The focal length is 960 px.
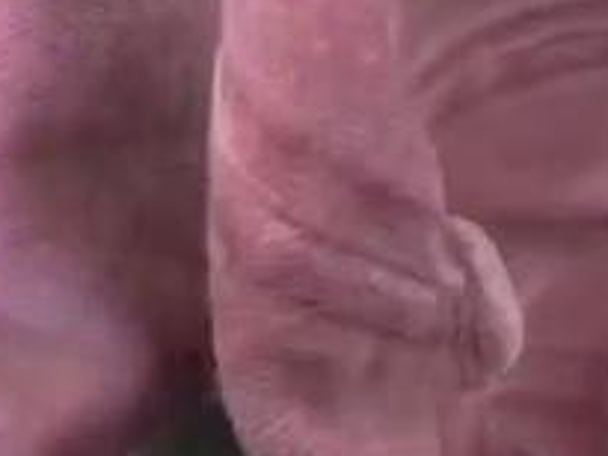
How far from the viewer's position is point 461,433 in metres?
0.089

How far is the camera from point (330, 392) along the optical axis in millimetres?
80

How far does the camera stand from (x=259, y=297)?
0.257 ft

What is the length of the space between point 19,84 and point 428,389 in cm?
4.7

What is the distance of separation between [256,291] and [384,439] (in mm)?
17

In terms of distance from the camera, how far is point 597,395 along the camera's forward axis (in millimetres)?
122

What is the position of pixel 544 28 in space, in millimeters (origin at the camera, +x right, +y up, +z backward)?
(32, 26, -123)

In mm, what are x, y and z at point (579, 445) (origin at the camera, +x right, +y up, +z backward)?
(35, -28, -119)

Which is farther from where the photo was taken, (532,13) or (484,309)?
(532,13)

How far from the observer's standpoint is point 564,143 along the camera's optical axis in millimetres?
125

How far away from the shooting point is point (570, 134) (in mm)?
125

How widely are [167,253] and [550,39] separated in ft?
0.191

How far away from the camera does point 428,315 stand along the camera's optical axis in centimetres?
8.3

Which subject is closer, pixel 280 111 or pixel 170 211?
pixel 280 111

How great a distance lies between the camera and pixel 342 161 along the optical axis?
0.254ft

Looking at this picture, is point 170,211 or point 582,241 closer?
point 170,211

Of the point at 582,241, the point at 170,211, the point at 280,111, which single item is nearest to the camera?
the point at 280,111

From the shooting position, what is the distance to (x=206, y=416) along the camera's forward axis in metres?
0.086

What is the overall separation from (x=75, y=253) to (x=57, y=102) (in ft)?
0.048

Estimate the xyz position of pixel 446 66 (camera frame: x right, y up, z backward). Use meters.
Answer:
(0.018, 0.021, -0.121)

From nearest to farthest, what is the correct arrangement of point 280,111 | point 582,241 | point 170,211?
point 280,111, point 170,211, point 582,241

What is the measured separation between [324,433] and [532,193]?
5.8cm

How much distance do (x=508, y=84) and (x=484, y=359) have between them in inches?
1.87
